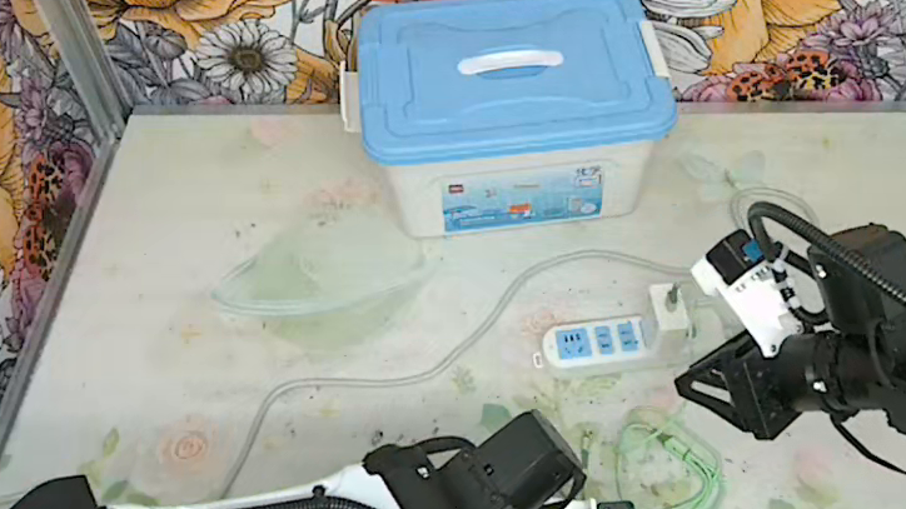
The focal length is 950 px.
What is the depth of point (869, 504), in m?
0.912
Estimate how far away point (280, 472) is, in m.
0.928
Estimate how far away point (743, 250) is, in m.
0.715
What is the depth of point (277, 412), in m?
0.966
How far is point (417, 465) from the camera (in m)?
0.630
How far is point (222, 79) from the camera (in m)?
1.252
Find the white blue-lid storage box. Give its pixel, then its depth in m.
(484, 110), 0.999 m
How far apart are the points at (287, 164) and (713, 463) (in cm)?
63.6
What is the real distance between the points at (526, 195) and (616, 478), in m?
0.319
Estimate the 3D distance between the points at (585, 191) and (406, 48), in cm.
25.5
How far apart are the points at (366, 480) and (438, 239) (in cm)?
52.3
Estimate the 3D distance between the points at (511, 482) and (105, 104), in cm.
85.7
